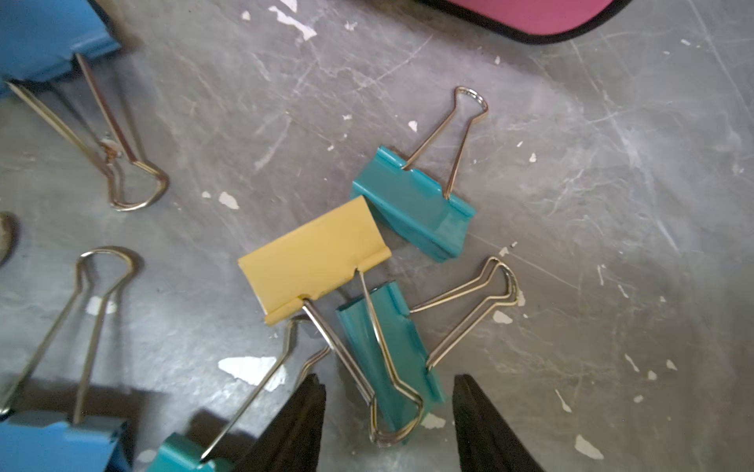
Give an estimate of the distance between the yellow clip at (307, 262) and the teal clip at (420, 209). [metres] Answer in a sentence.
The distance from the yellow clip at (307, 262) to the teal clip at (420, 209) is 0.05 m.
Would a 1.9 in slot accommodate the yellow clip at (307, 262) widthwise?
yes
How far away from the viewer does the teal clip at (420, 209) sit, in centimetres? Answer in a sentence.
The teal clip at (420, 209) lies at roughly 11 cm from the camera.
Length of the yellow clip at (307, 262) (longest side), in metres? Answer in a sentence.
The true length of the yellow clip at (307, 262), not its pixel size, is 0.05 m.
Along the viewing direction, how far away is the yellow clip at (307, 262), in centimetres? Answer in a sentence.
From the lens, the yellow clip at (307, 262) is about 10 cm away.
